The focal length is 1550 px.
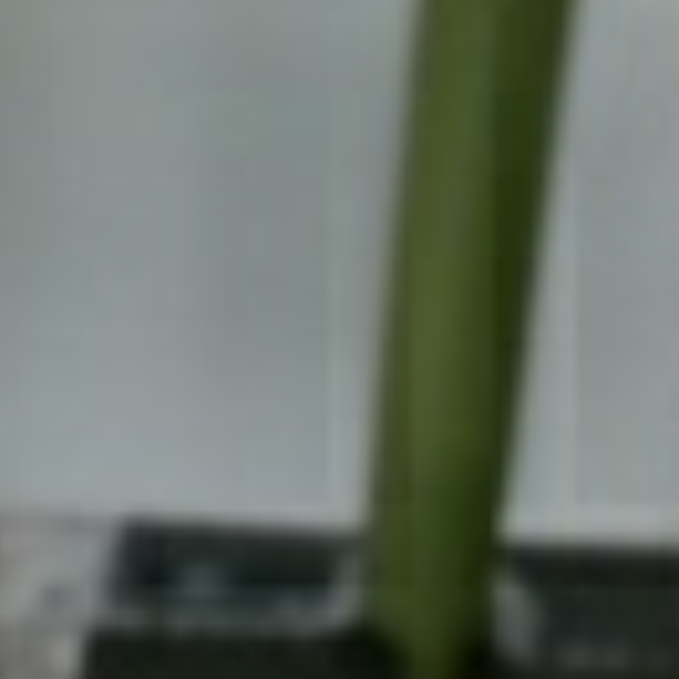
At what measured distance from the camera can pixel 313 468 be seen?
10.42 inches

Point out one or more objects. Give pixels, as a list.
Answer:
- stem (478, 231)

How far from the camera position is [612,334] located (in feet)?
0.833

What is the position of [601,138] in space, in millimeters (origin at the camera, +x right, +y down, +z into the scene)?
(41, -31, 245)

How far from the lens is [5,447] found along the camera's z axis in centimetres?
26.7

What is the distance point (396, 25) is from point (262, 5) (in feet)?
0.068

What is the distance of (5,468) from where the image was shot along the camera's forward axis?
0.881 ft

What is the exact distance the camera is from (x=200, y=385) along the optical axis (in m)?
0.262

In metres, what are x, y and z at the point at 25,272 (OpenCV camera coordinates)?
(-0.052, -0.011, 0.258)

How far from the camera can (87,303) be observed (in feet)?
0.849

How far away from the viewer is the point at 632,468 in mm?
260

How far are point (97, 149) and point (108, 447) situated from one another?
0.051 meters

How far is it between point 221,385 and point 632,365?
0.224 ft

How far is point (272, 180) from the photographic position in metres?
0.251
